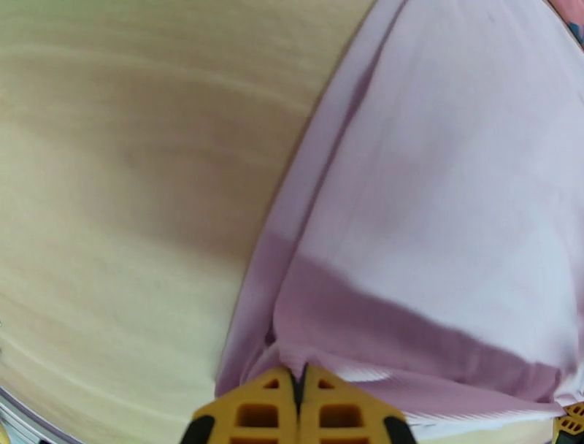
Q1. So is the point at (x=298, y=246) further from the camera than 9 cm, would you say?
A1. yes

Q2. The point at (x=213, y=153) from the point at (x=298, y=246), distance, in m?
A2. 0.052 m

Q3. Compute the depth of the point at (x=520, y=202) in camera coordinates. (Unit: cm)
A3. 14.1 cm

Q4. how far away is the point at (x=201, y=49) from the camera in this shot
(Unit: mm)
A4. 104 mm

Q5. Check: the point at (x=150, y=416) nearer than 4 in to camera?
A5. no

